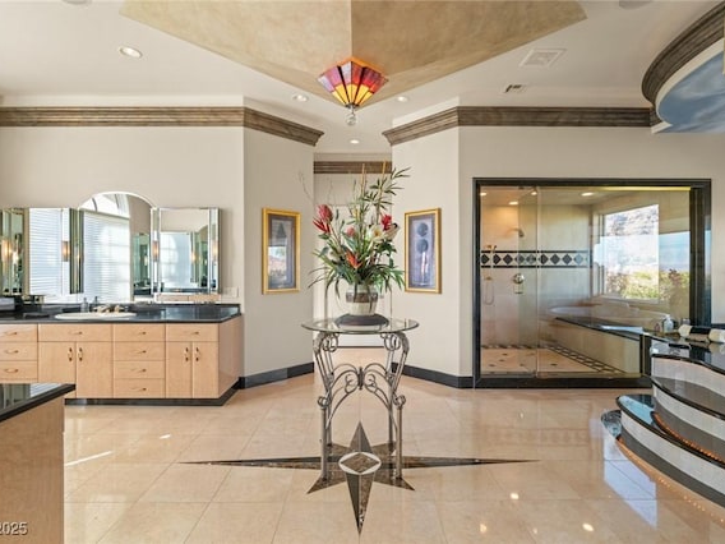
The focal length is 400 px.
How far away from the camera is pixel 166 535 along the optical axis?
2189mm

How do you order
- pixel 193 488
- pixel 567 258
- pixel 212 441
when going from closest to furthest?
pixel 193 488
pixel 212 441
pixel 567 258

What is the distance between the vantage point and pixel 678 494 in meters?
2.59

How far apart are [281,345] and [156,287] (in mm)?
1630

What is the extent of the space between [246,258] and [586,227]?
14.8 feet

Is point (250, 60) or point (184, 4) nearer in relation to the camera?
point (184, 4)

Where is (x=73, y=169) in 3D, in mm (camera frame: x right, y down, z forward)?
(-3351, -1192, 4694)

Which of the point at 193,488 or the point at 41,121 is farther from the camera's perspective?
the point at 41,121

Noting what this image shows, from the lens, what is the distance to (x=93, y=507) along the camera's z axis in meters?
2.45

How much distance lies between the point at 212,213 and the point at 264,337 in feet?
5.28

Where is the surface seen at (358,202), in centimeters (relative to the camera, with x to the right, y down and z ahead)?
(-3, -49, 282)

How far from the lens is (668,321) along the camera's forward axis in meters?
4.87

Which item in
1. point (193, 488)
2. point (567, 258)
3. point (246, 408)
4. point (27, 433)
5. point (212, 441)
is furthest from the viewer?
point (567, 258)

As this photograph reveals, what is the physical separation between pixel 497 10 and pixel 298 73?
183 cm

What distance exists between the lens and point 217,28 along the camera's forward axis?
326 cm

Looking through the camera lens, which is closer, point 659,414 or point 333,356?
point 659,414

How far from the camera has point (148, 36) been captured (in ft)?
11.5

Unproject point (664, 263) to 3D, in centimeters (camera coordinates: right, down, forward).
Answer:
(385, -11, 515)

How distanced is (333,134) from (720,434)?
210 inches

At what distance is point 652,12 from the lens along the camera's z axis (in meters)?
3.17

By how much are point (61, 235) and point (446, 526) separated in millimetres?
4943

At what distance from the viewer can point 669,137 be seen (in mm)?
4742

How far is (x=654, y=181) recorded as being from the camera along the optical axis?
4778 millimetres
